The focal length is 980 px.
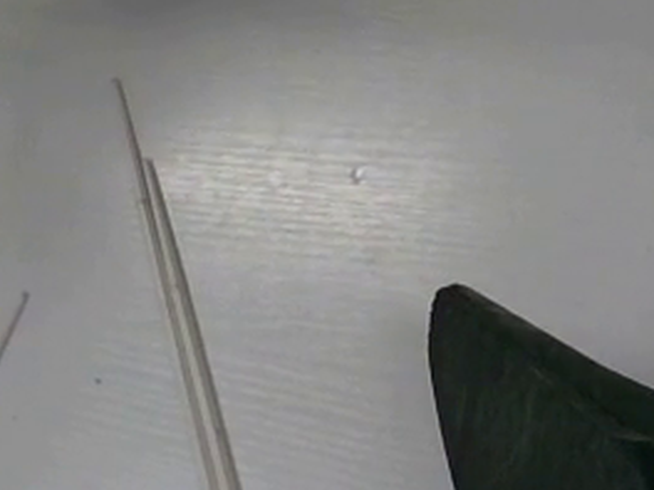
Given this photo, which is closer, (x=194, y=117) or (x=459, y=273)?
(x=459, y=273)

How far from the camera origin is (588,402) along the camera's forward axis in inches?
4.00

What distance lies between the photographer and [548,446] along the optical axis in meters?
0.107

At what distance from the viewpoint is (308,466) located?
359 mm

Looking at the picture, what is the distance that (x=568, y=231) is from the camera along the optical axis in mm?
337

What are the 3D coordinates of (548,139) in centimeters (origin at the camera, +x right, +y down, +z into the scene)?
(7.3, -3.6, 33.8)

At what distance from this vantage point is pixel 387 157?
35.2 cm

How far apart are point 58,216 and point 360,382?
0.137 metres

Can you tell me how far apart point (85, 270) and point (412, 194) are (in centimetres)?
13.3

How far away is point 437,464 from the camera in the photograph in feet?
1.140

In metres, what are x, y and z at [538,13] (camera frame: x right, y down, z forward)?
(0.071, -0.079, 0.339)

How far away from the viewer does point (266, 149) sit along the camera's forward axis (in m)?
0.363

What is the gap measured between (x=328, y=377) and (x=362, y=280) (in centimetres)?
3.7

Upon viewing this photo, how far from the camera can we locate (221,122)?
367 millimetres

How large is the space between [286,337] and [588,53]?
0.143 m

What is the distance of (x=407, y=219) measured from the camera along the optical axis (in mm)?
350

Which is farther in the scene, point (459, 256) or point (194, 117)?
point (194, 117)

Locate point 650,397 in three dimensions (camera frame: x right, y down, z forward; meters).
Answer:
(0.032, 0.015, 0.105)

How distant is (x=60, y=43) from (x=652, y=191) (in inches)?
9.01

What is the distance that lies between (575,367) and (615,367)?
0.231 meters
